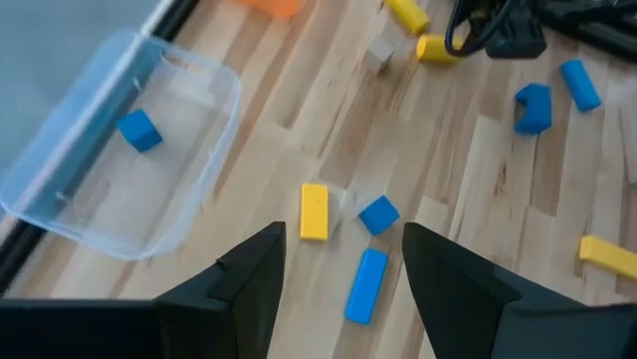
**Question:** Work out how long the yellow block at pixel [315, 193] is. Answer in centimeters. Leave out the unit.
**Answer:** 6.0

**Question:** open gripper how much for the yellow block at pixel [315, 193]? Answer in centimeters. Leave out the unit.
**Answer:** 3.0

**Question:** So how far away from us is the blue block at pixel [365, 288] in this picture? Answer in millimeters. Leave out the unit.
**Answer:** 338

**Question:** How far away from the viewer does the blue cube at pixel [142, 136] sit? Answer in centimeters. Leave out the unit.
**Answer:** 33.3

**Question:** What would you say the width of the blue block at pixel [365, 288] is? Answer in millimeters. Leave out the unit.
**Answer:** 27

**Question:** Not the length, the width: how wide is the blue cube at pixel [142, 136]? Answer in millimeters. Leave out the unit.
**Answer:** 31

